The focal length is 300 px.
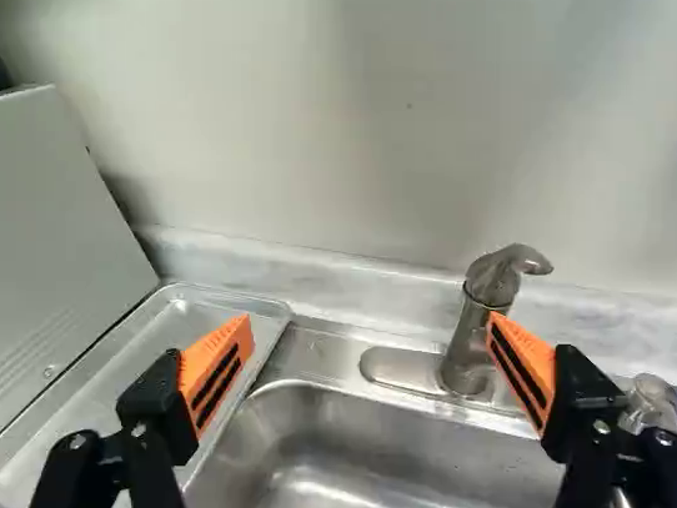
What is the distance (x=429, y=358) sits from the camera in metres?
0.389

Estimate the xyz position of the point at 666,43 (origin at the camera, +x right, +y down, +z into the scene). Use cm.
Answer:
(26.7, -17.4, 20.6)

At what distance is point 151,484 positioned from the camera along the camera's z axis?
3.63 inches

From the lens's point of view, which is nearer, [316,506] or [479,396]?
[479,396]

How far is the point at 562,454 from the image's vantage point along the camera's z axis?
10.4 centimetres

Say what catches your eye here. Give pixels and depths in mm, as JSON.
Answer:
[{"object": "faucet", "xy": [466, 346], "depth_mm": 295}, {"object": "metal tray", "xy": [94, 391], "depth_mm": 404}, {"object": "sink", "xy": [356, 464], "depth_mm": 436}]

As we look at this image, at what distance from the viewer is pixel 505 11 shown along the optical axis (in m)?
0.233

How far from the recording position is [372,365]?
39.4cm

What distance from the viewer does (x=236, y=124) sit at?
375 mm

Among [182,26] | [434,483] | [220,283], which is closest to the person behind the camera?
[182,26]

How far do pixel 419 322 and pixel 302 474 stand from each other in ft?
0.953

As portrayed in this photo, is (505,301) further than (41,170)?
No

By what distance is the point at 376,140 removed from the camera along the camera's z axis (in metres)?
0.331

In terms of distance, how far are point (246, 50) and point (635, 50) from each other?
361 millimetres

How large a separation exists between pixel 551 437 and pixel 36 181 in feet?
1.615

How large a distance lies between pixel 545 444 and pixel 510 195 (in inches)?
10.84

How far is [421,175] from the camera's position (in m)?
0.339

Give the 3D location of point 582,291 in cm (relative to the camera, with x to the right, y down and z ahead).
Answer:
(31.3, 4.8, 35.0)
